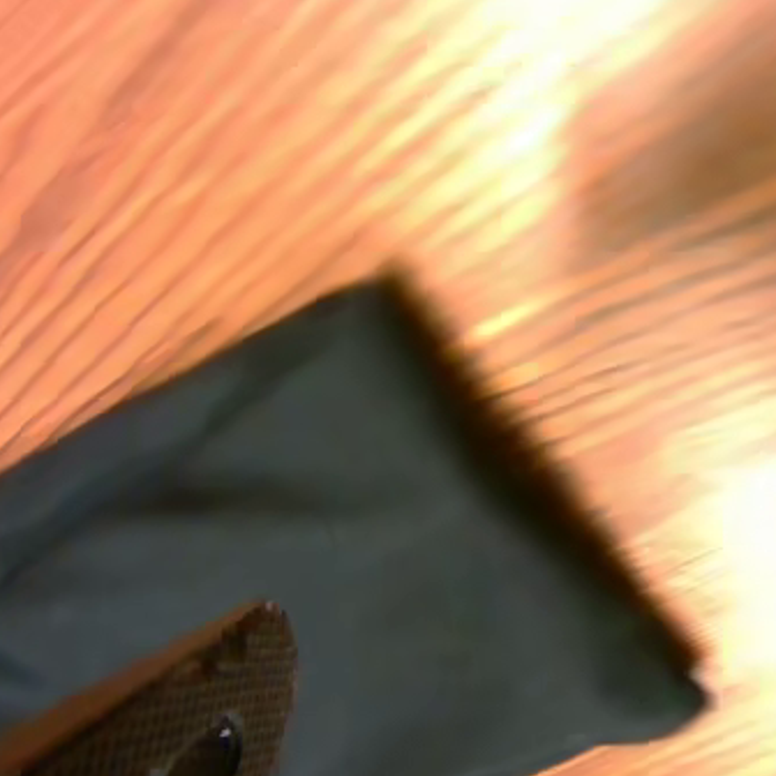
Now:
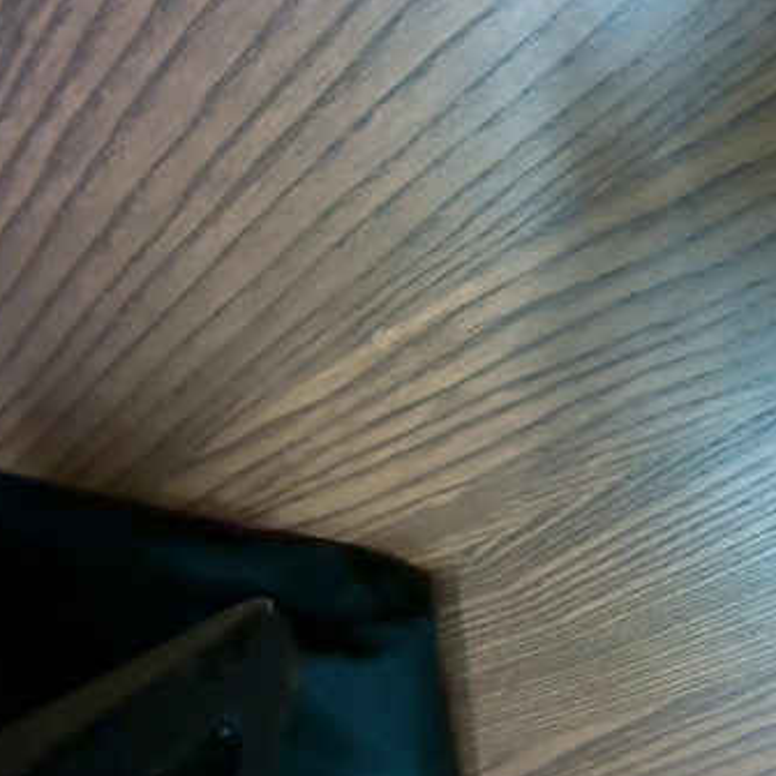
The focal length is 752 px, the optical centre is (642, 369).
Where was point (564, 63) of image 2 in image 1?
[673, 89]
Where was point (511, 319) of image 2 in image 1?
[602, 316]
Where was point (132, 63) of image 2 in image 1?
[279, 76]
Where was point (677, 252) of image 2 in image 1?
[759, 257]
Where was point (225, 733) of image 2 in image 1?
on the gripper
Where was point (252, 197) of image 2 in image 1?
[374, 199]
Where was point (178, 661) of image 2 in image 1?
on the gripper
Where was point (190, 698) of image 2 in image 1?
on the gripper
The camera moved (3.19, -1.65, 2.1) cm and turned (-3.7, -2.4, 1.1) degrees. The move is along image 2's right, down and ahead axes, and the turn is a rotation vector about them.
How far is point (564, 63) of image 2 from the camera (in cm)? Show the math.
Match in image 1: (673, 89)
Lens distortion: small
With the camera's turn undone = (673, 89) rotated by (3.7, 2.4, -1.1) degrees = (700, 31)
Disparity in x = 700 − 564 = 136 px
Pixels from centre = 700 − 642 = 58 px
Depth = (focal length × move right − pixels from centre × move ahead) ÷ disparity = (752 × 3.19 − 58 × 2.1) ÷ 136 = (2398.88 − 121.8) ÷ 136 = 2277.08 ÷ 136 = 16.7 cm
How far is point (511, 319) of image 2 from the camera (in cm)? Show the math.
Match in image 1: (602, 316)
Lens distortion: small
With the camera's turn undone = (602, 316) rotated by (3.7, 2.4, -1.1) degrees = (632, 267)
Disparity in x = 632 − 511 = 121 px
Pixels from centre = 632 − 642 = -10 px
Depth = (focal length × move right − pixels from centre × move ahead) ÷ disparity = (752 × 3.19 − (-10) × 2.1) ÷ 121 = (2398.88 − (-21)) ÷ 121 = 2419.88 ÷ 121 = 20.0 cm
